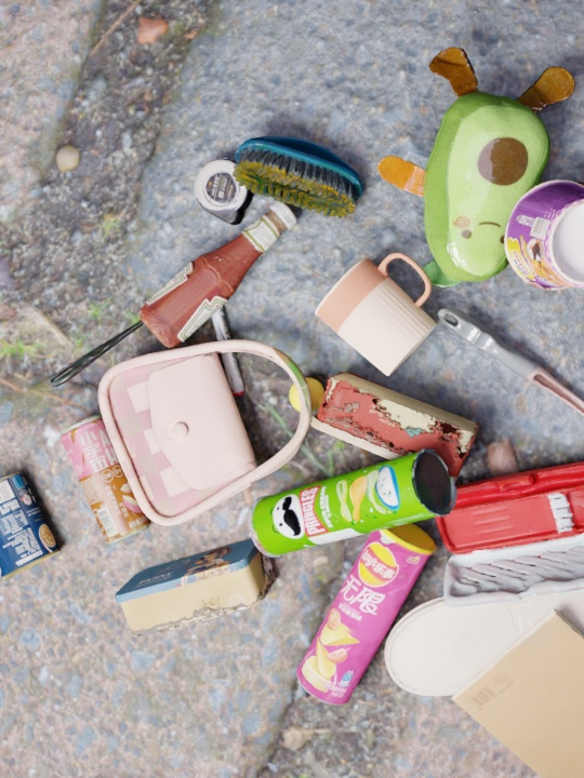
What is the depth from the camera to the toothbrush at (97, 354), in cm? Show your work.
Edge pixels: (50, 384), (143, 323)
True span across the line of sight ≈ 13.2 cm
Span in pixels = √((143 − 50)² + (384 − 323)²) = 111 px
Focal length ≈ 990 px
Depth = focal length × true span ÷ span in pixels = 990 × 13.2 ÷ 111 = 117.7 cm
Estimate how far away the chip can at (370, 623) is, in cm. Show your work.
Edge pixels: (413, 524), (314, 697)
True span across the line of sight ≈ 22.1 cm
Span in pixels = √((413 − 314)² + (697 − 524)²) = 199 px
Depth = focal length × true span ÷ span in pixels = 990 × 22.1 ÷ 199 = 109.9 cm
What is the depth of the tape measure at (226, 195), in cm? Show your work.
Edge pixels: (227, 158), (227, 223)
True span across the line of sight ≈ 7.3 cm
Span in pixels = 223 − 158 = 65 px
Depth = focal length × true span ÷ span in pixels = 990 × 7.3 ÷ 65 = 111.2 cm
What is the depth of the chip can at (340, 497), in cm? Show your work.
Edge pixels: (251, 533), (453, 479)
True span across the line of sight ≈ 22.2 cm
Span in pixels = √((453 − 251)² + (533 − 479)²) = 209 px
Depth = focal length × true span ÷ span in pixels = 990 × 22.2 ÷ 209 = 105.2 cm
